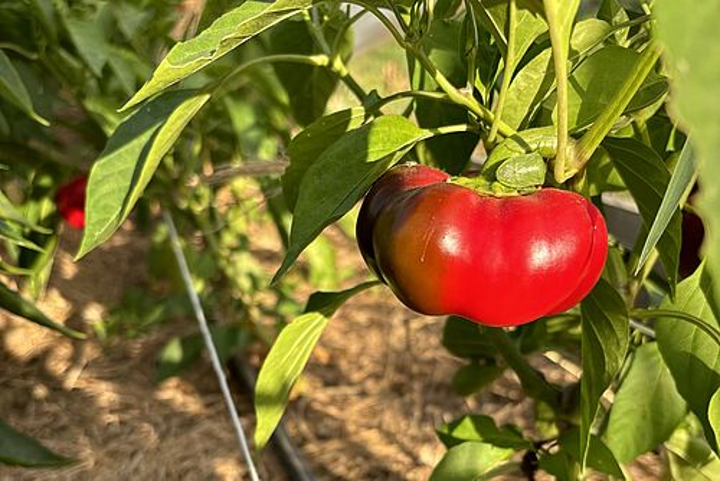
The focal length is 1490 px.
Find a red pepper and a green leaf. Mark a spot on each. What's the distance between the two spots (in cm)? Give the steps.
Red pepper: at (481, 246), depth ~ 45.5 cm
Green leaf: at (599, 353), depth ~ 52.2 cm
Gap across the image ~ 6.0 cm
Depth gap = 52.2 - 45.5 = 6.7 cm
Total distance = sqrt(gap across the image**2 + depth gap**2) = sqrt(6.0**2 + 6.7**2) = 9.0 cm
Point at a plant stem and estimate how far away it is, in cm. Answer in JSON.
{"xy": [615, 108], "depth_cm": 46.1}
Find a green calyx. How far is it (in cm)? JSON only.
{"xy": [509, 177], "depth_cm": 46.1}
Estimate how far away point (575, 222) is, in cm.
45.2
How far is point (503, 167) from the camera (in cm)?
46.2
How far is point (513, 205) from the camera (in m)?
0.458
